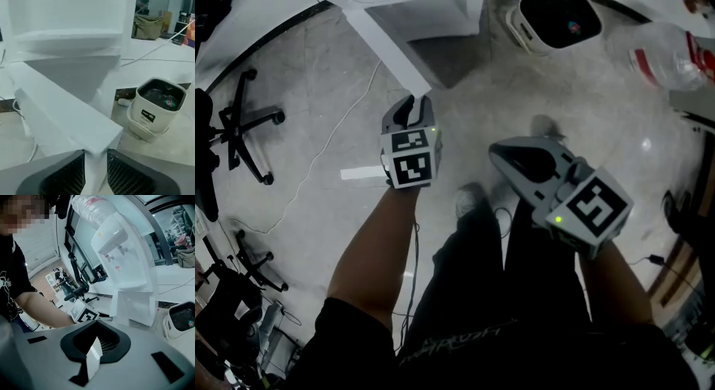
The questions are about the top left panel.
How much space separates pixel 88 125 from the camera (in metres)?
0.123

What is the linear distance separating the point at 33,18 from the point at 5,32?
0.069 m

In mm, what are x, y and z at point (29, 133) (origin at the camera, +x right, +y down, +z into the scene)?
(-331, 181, 516)

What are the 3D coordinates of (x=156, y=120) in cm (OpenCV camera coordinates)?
(24.2, 9.6, 45.4)

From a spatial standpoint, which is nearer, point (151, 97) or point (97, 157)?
point (97, 157)

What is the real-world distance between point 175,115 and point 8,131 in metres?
0.792

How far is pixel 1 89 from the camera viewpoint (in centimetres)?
53.0

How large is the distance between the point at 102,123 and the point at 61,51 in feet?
0.633

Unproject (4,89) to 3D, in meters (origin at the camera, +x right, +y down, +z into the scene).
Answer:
(-0.504, -0.039, 0.535)

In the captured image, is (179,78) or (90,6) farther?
(179,78)

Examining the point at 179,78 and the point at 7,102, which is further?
the point at 179,78

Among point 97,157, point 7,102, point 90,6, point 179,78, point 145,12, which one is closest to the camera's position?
point 97,157

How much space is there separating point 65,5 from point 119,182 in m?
0.316

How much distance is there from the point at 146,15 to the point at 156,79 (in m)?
0.428

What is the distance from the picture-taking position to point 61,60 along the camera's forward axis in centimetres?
29.0

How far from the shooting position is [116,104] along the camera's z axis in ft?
2.519

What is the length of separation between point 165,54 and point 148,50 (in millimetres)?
153

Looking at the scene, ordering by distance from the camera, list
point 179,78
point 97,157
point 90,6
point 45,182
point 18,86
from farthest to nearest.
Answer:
point 179,78, point 90,6, point 18,86, point 97,157, point 45,182

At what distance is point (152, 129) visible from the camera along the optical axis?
1.600 ft

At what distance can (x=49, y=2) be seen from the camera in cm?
19.9

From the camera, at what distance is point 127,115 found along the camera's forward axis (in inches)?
21.68

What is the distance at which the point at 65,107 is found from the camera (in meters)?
0.136

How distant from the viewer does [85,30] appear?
24.6cm
